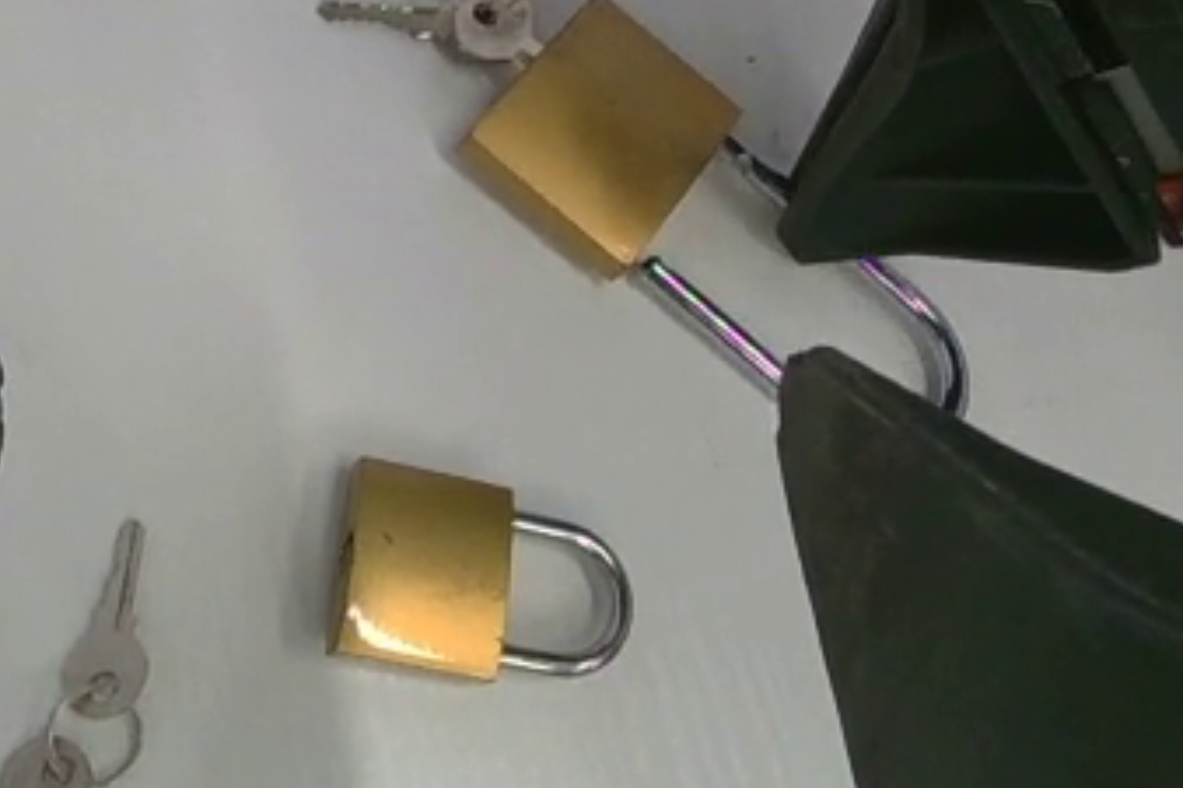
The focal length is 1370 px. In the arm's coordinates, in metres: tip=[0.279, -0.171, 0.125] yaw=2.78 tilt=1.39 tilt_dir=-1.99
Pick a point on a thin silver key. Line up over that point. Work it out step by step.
Thin silver key: pixel (103, 674)
Going straight down, the gripper lands at: (209, 610)
Error right in the image ≈ -0.018 m
Error up in the image ≈ -0.012 m
Image right, in the arm's axes = (cos(yaw), sin(yaw)) = (cos(2.78), sin(2.78)) = (-0.935, 0.354)
Image up, in the arm's axes = (-sin(yaw), cos(yaw)) = (-0.354, -0.935)
Move = error right * image right + error up * image up = -0.018 * (-0.935, 0.354) + (-0.012) * (-0.354, -0.935) = (0.021, 0.005) m
Goal = tip + move = (0.279, -0.171) + (0.021, 0.005) = (0.300, -0.166) m
Distance to move = sqrt(0.021^2 + 0.005^2) = 0.022 m
Lined up to begin with (within 0.02 m)? 0.022 >= 0.02, so no
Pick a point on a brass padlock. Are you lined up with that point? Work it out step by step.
Brass padlock: pixel (421, 593)
Going straight down, the gripper lands at: (209, 610)
Error right in the image ≈ 0.036 m
Error up in the image ≈ 0.002 m
Image right, in the arm's axes = (cos(yaw), sin(yaw)) = (cos(2.78), sin(2.78)) = (-0.935, 0.354)
Image up, in the arm's axes = (-sin(yaw), cos(yaw)) = (-0.354, -0.935)
Move = error right * image right + error up * image up = 0.036 * (-0.935, 0.354) + 0.002 * (-0.354, -0.935) = (-0.034, 0.011) m
Goal = tip + move = (0.279, -0.171) + (-0.034, 0.011) = (0.245, -0.160) m
Distance to move = sqrt((-0.034)^2 + 0.011^2) = 0.036 m
Lined up (within 0.02 m)? 0.036 >= 0.02, so no
